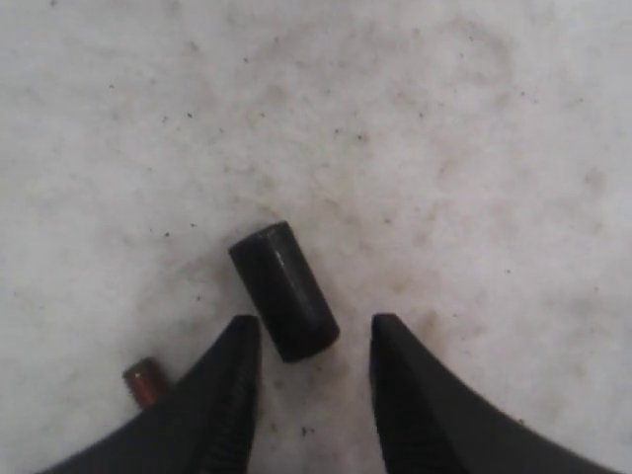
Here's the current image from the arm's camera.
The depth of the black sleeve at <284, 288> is 123mm.
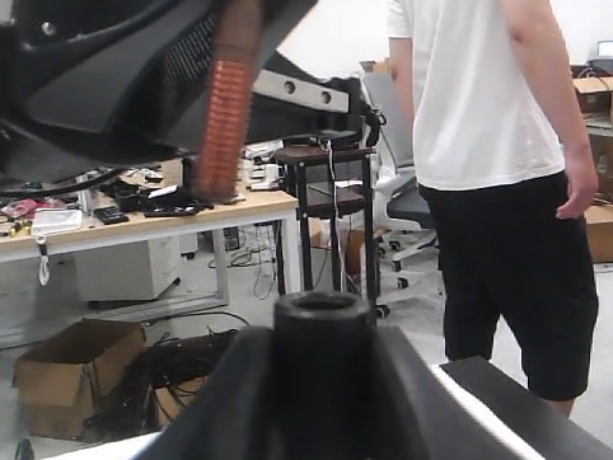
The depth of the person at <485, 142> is 1204mm.
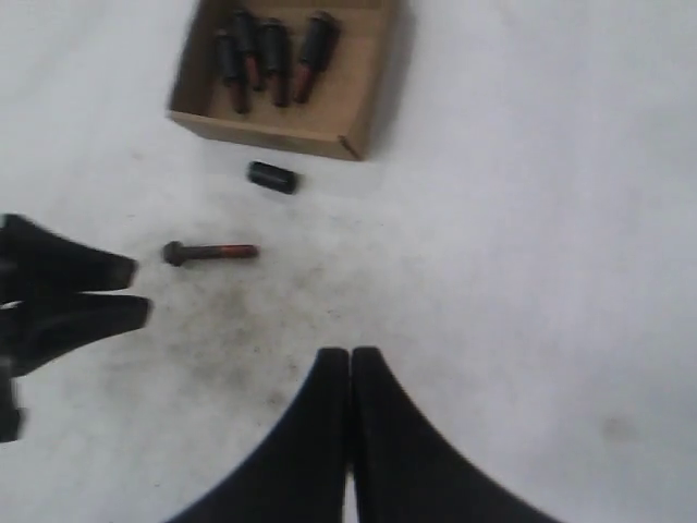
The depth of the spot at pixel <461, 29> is 402mm.
